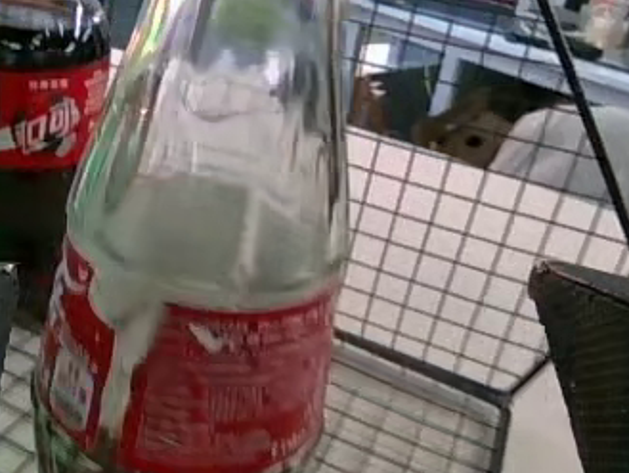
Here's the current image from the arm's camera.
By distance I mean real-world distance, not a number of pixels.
Work out how far point (398, 445) is from point (167, 345). 17.7 cm
How far into the scene is point (394, 418), counting from the camera? 29.0 cm
does point (303, 54) sit further than 20 cm away from the lens
(yes/no) No
Can you measure point (77, 462) to point (303, 54)? 8.1 cm
Given point (77, 462) and point (398, 445), return the one farther from the camera. Point (398, 445)
